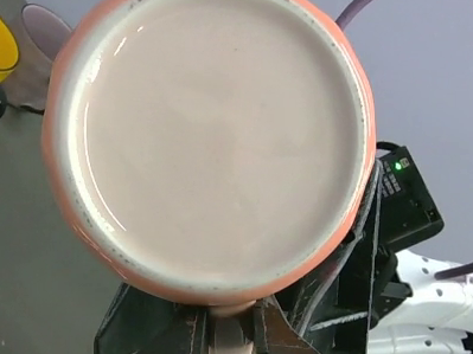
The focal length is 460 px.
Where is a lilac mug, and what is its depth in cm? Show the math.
Position in the image: (42, 32)
Edge pixels: (13, 105), (47, 9)
Apparent size = √((47 − 13)² + (105 − 9)²) = 102 px
Real size ≈ 11.5 cm
Distance from the camera = focal length × real size ÷ apparent size = 460 × 11.5 ÷ 102 = 51.9 cm
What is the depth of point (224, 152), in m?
0.103
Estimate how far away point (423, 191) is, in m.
0.288
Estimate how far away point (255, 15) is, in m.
0.100
